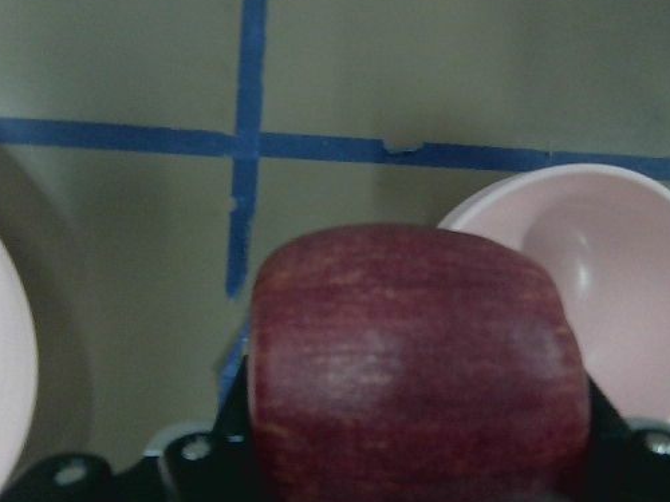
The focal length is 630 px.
Question: How far does the camera sit from point (150, 90)? I need it in m.
Answer: 0.235m

Question: Point (259, 340) and point (544, 192): which of them is farther from the lens?
Answer: point (544, 192)

Question: What's the distance from my viewpoint to point (477, 23)? I need it in m.
Answer: 0.243m

Question: How far is point (150, 90) located from point (544, 192)? I need it in m.
Answer: 0.153m

Question: What depth would a depth sensor at the camera report for point (82, 358)? I need it in m.
Answer: 0.255m

